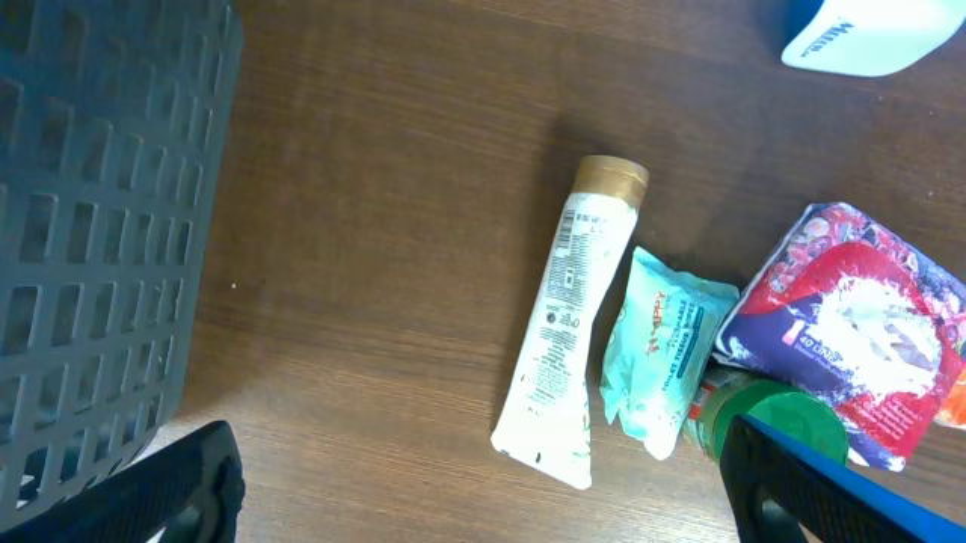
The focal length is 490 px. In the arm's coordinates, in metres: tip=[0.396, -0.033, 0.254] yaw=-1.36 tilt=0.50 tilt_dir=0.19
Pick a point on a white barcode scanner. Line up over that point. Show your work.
White barcode scanner: at (867, 38)
Where the gripper would land: (477, 333)
Gap right in the picture ~ 0.255 m
Gap up in the picture ~ 0.200 m
Picture right, in the arm's axes = (cos(yaw), sin(yaw)) = (cos(-1.36), sin(-1.36)) = (0.209, -0.978)
Picture up, in the arm's axes = (-sin(yaw), cos(yaw)) = (0.978, 0.209)
Move = gap right * picture right + gap up * picture up = 0.255 * (0.209, -0.978) + 0.200 * (0.978, 0.209) = (0.249, -0.208) m
New position = tip + move = (0.396, -0.033) + (0.249, -0.208) = (0.645, -0.241) m
Length of the move = sqrt(0.249**2 + (-0.208)**2) = 0.324 m
Lined up before the move (within 0.02 m)? 0.324 >= 0.02, so no
